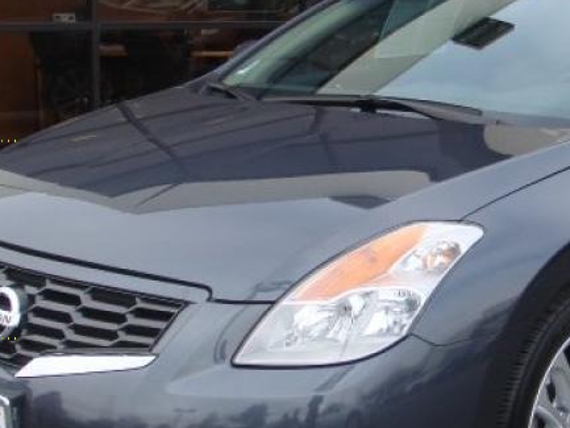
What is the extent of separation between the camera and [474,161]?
131 inches

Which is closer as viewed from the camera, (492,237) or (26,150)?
(492,237)

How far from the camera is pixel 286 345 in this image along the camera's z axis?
9.31ft

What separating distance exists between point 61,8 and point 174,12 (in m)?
0.85

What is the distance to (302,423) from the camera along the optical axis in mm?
2762

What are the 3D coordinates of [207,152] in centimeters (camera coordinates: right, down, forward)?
(-21, -17, 359)

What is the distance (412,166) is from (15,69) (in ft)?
19.9

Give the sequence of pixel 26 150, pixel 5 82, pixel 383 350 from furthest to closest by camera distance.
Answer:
1. pixel 5 82
2. pixel 26 150
3. pixel 383 350

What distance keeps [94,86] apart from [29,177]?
5.66m

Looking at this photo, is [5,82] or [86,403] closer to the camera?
[86,403]

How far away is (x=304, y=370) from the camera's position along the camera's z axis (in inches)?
110

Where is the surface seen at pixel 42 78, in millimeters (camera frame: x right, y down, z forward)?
(-1608, -907, 9052)

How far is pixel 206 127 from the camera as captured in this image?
3.88 meters

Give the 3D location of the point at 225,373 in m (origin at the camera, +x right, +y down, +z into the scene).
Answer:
(-0.12, 0.33, 2.81)

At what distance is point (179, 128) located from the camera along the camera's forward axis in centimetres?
391

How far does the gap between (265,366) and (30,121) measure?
665cm

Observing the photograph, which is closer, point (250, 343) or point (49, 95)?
point (250, 343)

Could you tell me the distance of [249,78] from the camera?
15.0 feet

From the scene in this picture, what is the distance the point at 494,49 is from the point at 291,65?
0.74m

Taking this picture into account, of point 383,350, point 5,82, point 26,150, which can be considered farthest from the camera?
point 5,82

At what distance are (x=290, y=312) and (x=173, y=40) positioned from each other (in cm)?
687

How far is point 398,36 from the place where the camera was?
4.43 m

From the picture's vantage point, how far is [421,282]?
2.94m
